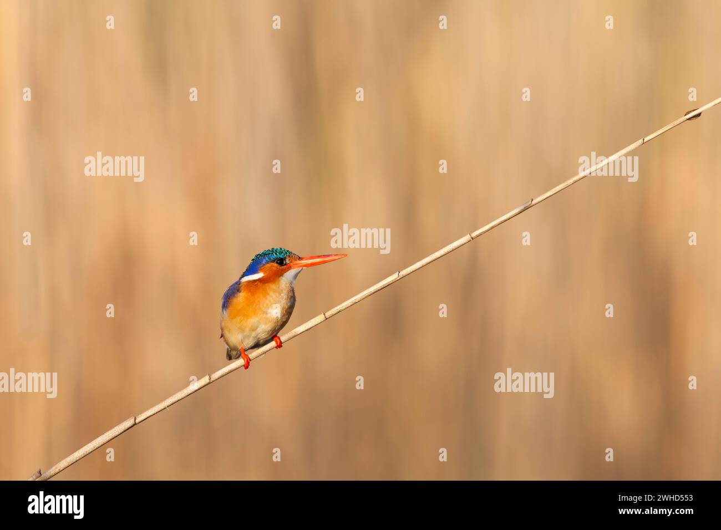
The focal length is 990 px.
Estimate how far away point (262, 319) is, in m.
0.58
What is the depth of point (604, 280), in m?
0.75
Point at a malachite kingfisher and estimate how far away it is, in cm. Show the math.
Location: (262, 300)
Opposite edges: (226, 357), (295, 254)
Size in pixels = sqrt((295 - 226)^2 + (357 - 254)^2) = 124 px
Physical size ≈ 7.5 cm
Depth = focal length * physical size / size in pixels = 990 * 7.5 / 124 = 59.9 cm
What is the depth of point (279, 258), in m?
0.59
